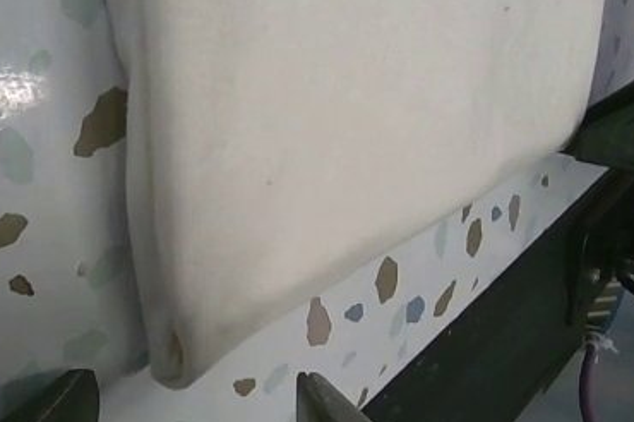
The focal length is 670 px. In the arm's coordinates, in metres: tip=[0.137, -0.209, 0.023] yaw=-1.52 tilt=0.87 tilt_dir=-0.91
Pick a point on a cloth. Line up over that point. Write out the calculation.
Cloth: pixel (358, 36)
Where the gripper would land: (172, 371)
Offset right in the image ≈ 0.058 m
Offset up in the image ≈ 0.071 m
Image right, in the arm's axes = (cos(yaw), sin(yaw)) = (cos(-1.52), sin(-1.52)) = (0.051, -0.999)
Image up, in the arm's axes = (-sin(yaw), cos(yaw)) = (0.999, 0.051)
Move = offset right * image right + offset up * image up = 0.058 * (0.051, -0.999) + 0.071 * (0.999, 0.051) = (0.074, -0.054) m
Goal = tip + move = (0.137, -0.209) + (0.074, -0.054) = (0.211, -0.263) m
Distance to move = sqrt(0.074^2 + (-0.054)^2) = 0.092 m
Lined up before the move (within 0.02 m)? 0.092 >= 0.02, so no
